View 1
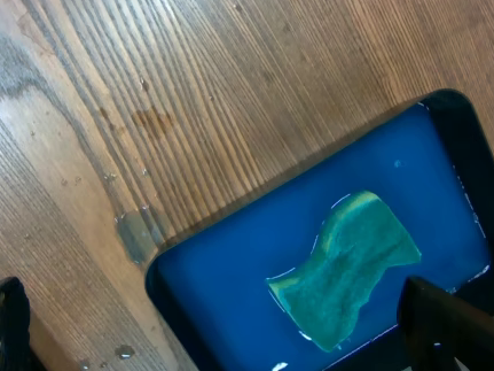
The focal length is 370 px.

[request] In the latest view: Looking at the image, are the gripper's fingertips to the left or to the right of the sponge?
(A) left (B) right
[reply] A
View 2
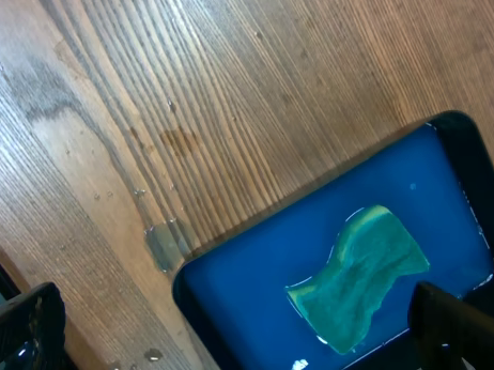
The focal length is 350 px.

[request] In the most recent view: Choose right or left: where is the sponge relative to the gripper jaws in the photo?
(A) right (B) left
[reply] A
